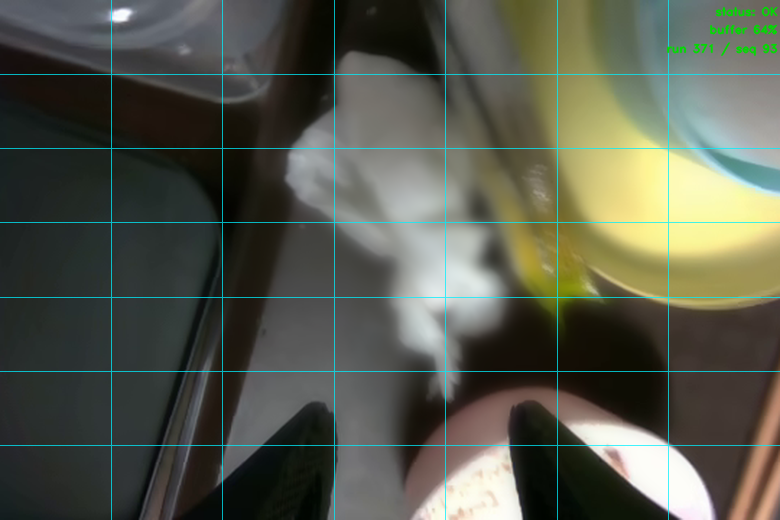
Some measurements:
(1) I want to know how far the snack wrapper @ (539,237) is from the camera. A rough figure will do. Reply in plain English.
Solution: From where the picture was taken, the snack wrapper @ (539,237) is about 6 inches away.
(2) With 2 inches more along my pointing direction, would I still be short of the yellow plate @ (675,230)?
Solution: yep
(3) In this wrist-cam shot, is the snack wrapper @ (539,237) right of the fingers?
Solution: yep
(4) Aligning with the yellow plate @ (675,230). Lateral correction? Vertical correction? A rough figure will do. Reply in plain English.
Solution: To center the yellow plate @ (675,230) on the tool axis, the gripper moves 4 inches to the right and 0 inches up.
